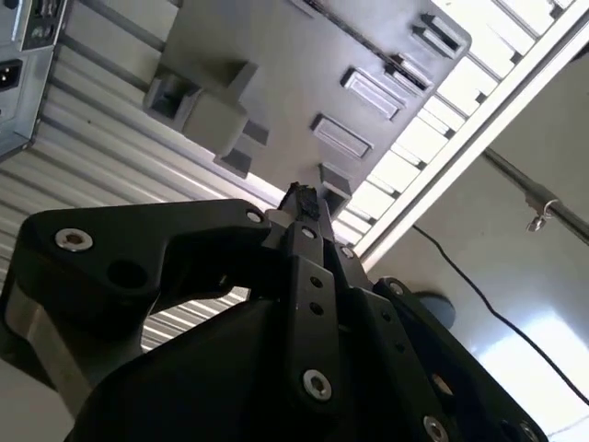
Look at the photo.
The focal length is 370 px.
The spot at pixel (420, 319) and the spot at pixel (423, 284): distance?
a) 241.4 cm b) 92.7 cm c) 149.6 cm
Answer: c
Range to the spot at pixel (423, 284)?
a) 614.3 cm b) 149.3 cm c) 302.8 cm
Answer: b
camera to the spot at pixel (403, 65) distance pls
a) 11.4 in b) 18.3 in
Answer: a
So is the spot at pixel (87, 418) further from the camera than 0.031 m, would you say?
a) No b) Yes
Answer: b
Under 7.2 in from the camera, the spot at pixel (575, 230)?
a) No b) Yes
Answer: a
